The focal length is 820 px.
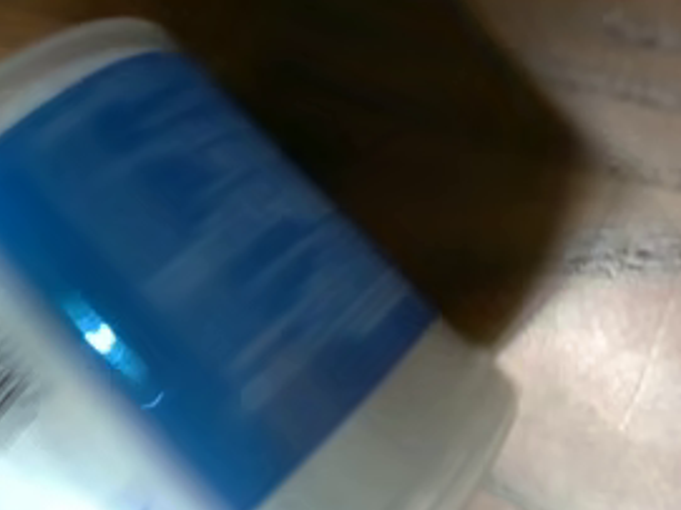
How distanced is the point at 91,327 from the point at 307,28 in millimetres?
70

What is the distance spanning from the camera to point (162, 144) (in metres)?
0.113

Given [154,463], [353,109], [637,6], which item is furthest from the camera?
[353,109]

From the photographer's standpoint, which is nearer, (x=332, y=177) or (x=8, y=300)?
(x=8, y=300)

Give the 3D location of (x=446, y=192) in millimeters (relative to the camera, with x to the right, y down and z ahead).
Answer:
(18, -11, 146)

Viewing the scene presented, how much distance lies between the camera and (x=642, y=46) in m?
0.124

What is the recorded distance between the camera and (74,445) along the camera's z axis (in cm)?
10.1

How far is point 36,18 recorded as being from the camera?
169mm

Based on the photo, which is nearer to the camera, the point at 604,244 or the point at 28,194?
the point at 28,194

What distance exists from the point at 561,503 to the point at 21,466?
10.4 cm

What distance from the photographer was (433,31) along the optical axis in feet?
0.446

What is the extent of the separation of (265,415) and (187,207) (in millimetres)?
30

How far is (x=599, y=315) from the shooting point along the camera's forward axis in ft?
0.469

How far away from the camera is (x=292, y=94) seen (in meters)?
0.151

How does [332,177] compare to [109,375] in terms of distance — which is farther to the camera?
[332,177]

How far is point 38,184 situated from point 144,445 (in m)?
0.036

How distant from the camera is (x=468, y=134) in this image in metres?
0.140

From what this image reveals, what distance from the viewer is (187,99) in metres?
0.120

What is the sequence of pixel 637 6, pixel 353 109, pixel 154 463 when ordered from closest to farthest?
pixel 154 463 < pixel 637 6 < pixel 353 109

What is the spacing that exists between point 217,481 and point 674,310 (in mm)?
80

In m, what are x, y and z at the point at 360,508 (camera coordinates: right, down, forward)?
(0.002, 0.033, 0.107)

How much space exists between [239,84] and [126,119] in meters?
0.047

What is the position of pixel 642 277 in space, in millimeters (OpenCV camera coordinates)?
(49, 4, 137)
